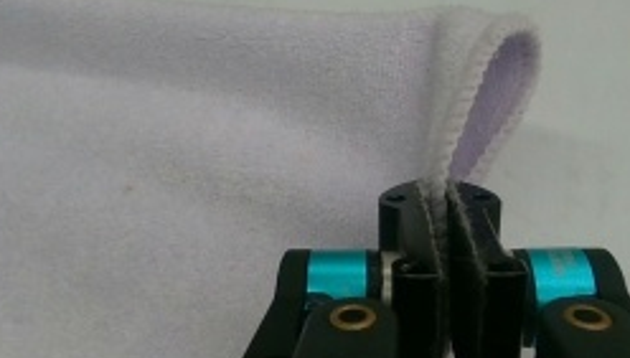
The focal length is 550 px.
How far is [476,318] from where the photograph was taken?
2.90 inches

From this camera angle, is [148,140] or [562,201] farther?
[148,140]

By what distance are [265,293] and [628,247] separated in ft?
0.30

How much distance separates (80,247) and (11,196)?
0.113 ft

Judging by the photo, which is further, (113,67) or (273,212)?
(113,67)

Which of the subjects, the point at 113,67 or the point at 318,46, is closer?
the point at 318,46

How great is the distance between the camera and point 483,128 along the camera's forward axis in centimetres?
13.6

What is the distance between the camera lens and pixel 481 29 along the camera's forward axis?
0.12m

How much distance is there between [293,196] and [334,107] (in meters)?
0.03

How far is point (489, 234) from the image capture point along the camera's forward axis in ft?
0.26

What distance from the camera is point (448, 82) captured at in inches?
4.71

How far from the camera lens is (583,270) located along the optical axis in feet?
0.24

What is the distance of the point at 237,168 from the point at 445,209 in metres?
0.08

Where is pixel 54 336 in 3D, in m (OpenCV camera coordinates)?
(-0.070, 0.043, 0.155)

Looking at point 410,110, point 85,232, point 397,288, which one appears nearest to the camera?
point 397,288

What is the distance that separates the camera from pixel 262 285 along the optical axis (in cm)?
14.0

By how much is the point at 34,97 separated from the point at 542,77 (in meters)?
0.17

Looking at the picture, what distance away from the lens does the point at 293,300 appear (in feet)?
0.25

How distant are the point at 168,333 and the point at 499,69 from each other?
0.11 m

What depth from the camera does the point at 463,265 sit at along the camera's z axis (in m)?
0.08

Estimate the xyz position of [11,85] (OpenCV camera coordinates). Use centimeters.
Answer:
(-10.6, -3.3, 20.9)

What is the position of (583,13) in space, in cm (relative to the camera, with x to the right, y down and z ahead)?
(9.5, -5.9, 18.9)

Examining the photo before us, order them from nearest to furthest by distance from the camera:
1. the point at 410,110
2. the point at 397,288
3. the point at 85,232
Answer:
the point at 397,288 < the point at 410,110 < the point at 85,232
